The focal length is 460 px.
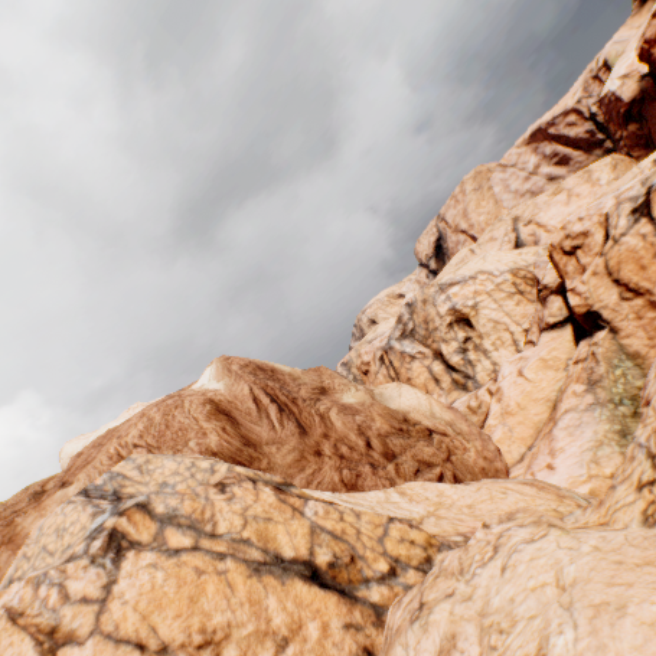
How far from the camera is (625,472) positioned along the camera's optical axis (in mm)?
6638

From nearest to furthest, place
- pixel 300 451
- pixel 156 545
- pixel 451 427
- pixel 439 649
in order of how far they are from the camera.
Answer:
1. pixel 439 649
2. pixel 156 545
3. pixel 300 451
4. pixel 451 427

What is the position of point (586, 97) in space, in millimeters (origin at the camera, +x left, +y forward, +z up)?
(-38344, 75254, 33955)

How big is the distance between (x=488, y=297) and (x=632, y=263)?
18.2 meters

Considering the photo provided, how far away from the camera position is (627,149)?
6446 cm

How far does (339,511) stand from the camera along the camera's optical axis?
9.93m

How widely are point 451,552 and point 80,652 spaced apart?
5.82 metres

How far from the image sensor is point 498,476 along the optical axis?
2114cm

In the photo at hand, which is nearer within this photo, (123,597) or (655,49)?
(123,597)

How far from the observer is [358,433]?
16.7m

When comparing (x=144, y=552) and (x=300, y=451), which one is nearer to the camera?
(x=144, y=552)

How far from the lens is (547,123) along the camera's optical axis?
80.8 metres

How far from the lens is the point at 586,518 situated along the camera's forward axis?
671 cm

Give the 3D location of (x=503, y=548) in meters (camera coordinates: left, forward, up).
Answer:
(-2.49, 6.46, -3.17)

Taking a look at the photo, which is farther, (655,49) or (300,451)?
(655,49)

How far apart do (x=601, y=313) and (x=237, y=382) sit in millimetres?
17415

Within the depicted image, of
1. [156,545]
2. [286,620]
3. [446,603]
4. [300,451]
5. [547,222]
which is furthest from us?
[547,222]

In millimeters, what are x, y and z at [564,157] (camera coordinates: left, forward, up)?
(-38427, 81164, 27254)

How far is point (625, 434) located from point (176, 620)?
1989cm

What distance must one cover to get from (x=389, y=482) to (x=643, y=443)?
33.6 ft

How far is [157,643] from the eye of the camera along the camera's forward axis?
6.01 meters

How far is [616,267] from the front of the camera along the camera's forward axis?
2201 centimetres

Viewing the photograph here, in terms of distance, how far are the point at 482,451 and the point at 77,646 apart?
18.7 metres
